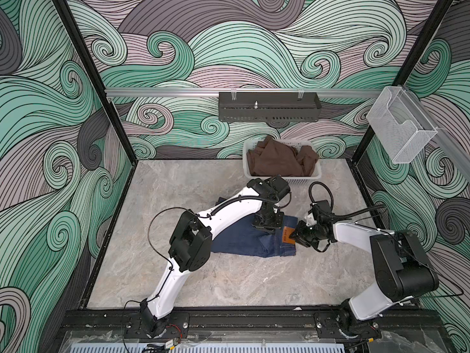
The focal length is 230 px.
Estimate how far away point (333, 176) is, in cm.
117.9
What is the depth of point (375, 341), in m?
0.72
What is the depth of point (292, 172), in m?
1.10
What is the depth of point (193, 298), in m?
0.81
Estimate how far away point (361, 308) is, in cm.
61.2
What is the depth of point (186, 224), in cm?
54.2
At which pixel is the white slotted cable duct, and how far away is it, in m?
(315, 351), 0.711 m
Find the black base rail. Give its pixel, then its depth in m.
(191, 323), 0.755 m
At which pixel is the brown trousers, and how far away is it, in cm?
(270, 157), 113.5 cm
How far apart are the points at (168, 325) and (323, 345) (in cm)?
48.8
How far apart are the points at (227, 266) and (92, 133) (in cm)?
74.6
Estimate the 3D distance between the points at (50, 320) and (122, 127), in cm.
79.8
